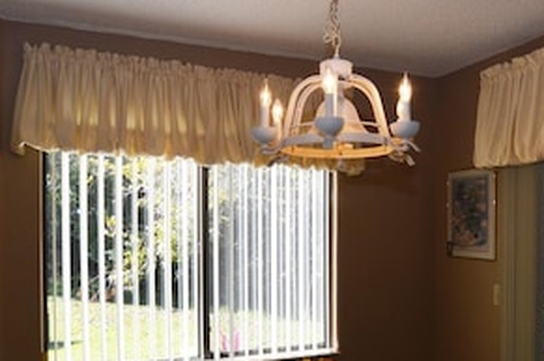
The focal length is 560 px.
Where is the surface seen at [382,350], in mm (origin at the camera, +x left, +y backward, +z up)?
(-726, -3487, -1115)

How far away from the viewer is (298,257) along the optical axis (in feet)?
11.2

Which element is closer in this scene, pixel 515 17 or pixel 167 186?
pixel 515 17

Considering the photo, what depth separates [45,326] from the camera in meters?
2.91

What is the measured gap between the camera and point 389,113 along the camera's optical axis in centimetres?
372

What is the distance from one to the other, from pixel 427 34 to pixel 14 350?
8.65 ft

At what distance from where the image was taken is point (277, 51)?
331 centimetres

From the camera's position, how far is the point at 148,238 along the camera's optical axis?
3090mm

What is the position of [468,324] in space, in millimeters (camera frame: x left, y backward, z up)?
(-1225, -3284, -897)

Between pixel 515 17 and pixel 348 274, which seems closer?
pixel 515 17

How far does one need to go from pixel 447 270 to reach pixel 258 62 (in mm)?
1761

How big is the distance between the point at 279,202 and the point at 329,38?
1.61 m

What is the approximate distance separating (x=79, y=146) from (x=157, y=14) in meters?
0.75

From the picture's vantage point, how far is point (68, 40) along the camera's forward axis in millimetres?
2996

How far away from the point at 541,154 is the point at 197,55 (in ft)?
6.24

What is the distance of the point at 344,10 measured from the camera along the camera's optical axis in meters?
2.65

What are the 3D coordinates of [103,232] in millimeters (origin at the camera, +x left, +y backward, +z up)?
(872, -3011, -288)

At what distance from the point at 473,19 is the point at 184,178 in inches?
68.2

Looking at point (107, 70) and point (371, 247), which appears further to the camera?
point (371, 247)

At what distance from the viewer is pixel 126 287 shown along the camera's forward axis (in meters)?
3.04

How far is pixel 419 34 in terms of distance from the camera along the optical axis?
2.94m
